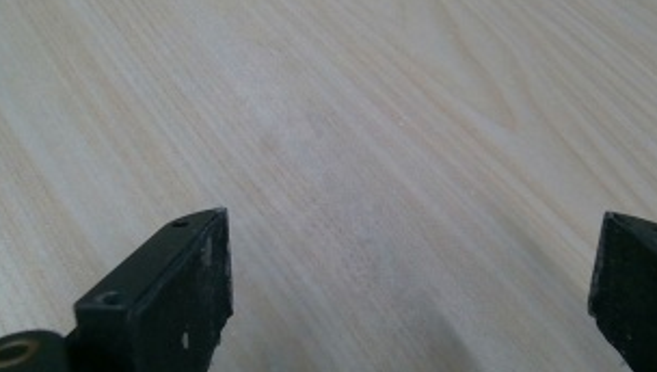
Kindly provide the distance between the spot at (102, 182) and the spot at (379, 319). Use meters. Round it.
approximately 0.08 meters
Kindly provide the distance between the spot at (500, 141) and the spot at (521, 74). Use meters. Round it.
approximately 0.03 meters
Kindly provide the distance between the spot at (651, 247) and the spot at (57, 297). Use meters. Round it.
approximately 0.13 meters
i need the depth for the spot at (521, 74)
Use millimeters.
approximately 173 millimeters
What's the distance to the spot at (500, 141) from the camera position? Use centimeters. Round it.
approximately 16 centimeters
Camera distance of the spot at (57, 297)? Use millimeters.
approximately 117 millimeters
